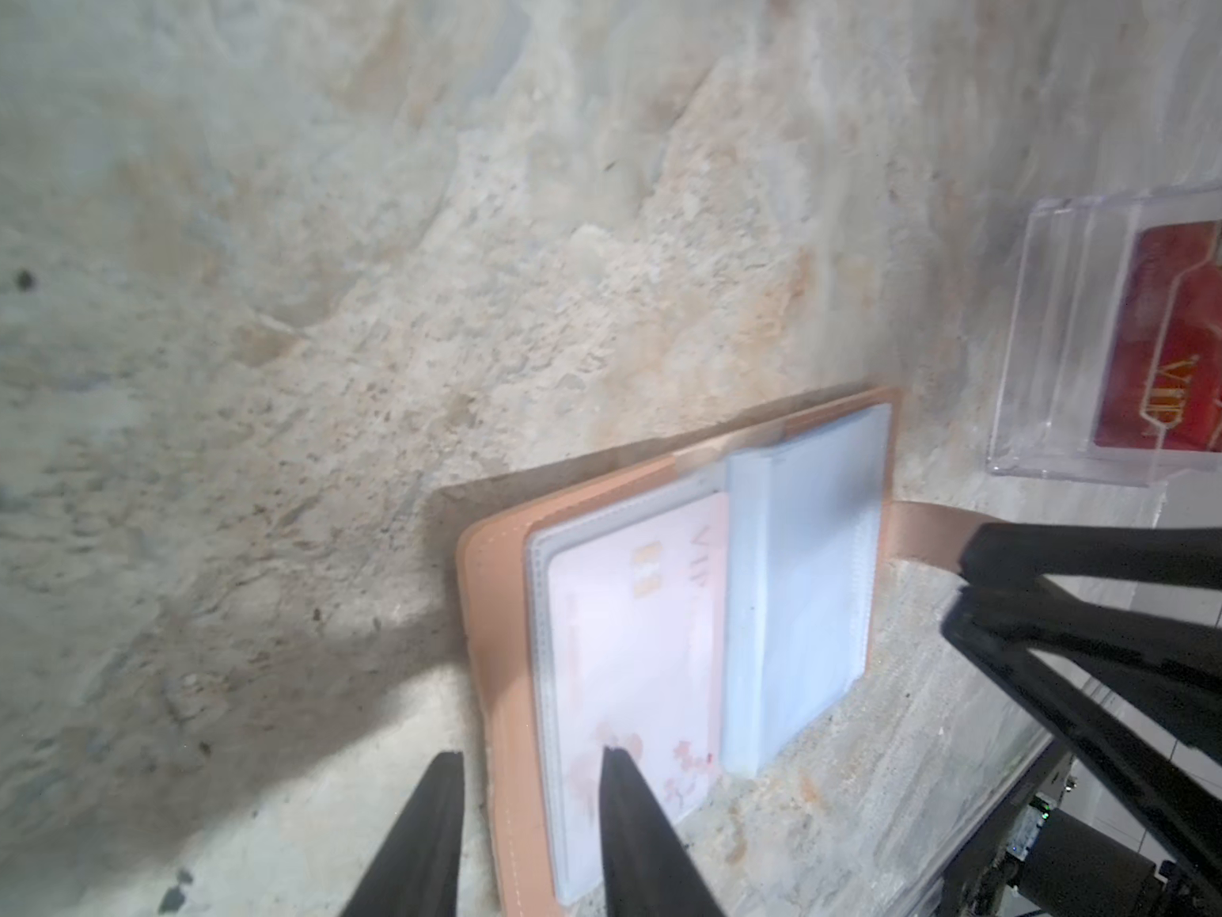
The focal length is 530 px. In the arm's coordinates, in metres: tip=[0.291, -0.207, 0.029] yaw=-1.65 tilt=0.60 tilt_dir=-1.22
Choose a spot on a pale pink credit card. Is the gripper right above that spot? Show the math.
Pale pink credit card: pixel (639, 585)
Spot straight below the gripper: (492, 724)
Gap right in the picture ≈ 0.037 m
Gap up in the picture ≈ 0.020 m
Picture right, in the arm's axes = (cos(yaw), sin(yaw)) = (cos(-1.65), sin(-1.65)) = (-0.079, -0.997)
Picture up, in the arm's axes = (-sin(yaw), cos(yaw)) = (0.997, -0.079)
Move = gap right · picture right + gap up · picture up = 0.037 · (-0.079, -0.997) + 0.020 · (0.997, -0.079) = (0.017, -0.038) m
Target = tip + move = (0.291, -0.207) + (0.017, -0.038) = (0.308, -0.245) m
Distance to move = √(0.017² + (-0.038)²) = 0.042 m
Lined up (within 0.02 m)? 0.042 ≥ 0.02, so no
